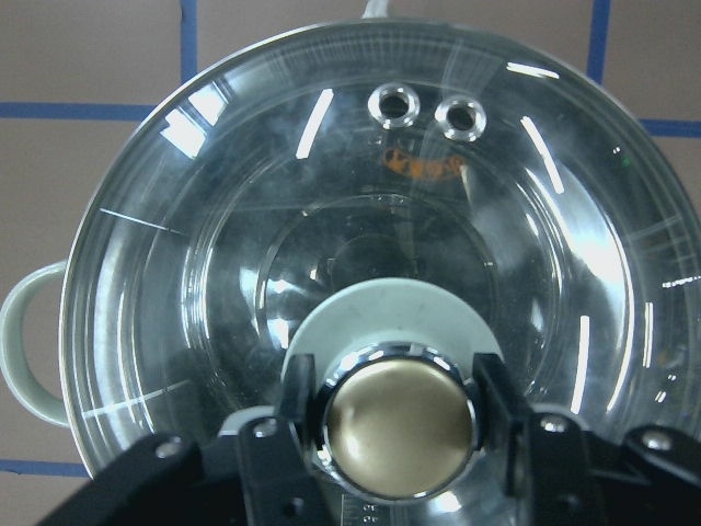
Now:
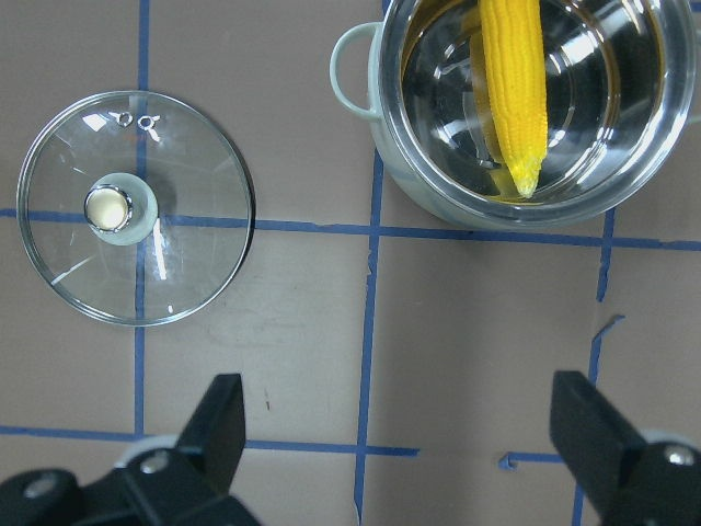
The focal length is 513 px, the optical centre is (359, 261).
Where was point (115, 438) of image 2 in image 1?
out of view
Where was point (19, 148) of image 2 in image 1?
out of view
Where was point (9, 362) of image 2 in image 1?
out of view
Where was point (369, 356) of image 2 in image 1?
out of view
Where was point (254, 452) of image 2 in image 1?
out of view
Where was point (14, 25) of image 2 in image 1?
out of view
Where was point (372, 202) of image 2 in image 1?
hidden
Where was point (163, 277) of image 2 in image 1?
out of view
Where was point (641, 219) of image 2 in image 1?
hidden
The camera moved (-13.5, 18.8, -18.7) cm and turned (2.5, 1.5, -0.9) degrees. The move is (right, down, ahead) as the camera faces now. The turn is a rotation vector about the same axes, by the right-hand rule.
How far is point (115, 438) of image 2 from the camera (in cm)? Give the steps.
In image 1: out of view, so can't triangulate
Estimated depth ≈ 54.3 cm
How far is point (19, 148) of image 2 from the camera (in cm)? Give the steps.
In image 1: out of view, so can't triangulate
Estimated depth ≈ 51.7 cm
